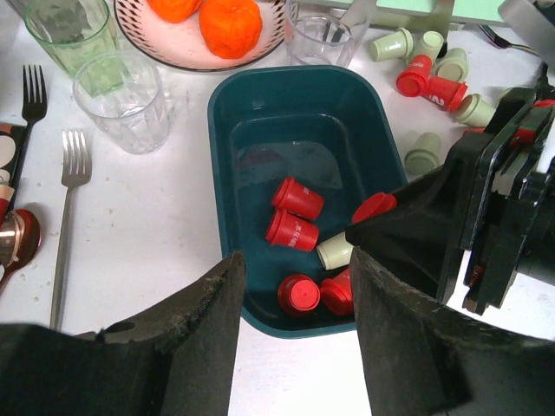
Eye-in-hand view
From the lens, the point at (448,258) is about 6.4 in away.
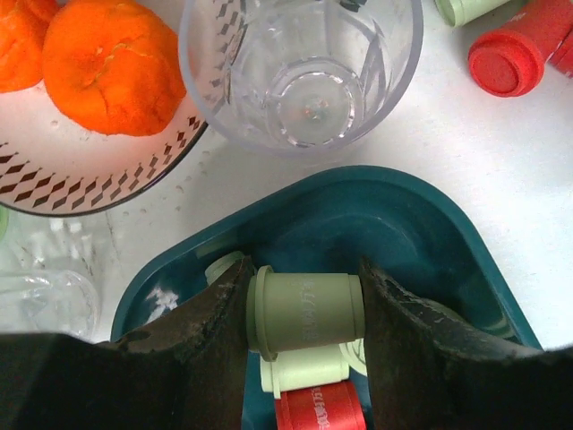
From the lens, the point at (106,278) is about 8.8 in away.
